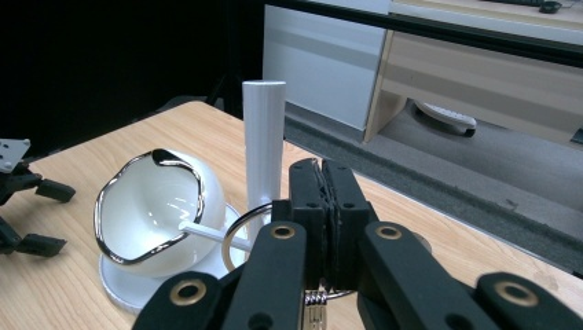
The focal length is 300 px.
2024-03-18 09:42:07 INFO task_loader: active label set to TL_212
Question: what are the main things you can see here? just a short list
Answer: cup, saucer, upright post, table, black gripper

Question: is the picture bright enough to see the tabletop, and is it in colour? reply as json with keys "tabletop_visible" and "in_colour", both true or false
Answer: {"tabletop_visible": true, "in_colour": true}

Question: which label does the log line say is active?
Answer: the active label is TL_212.

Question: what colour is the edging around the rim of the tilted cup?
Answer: shiny silver

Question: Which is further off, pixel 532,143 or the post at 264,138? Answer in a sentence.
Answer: Between pixel 532,143 and the post at 264,138, the more distant from the lens is pixel 532,143.

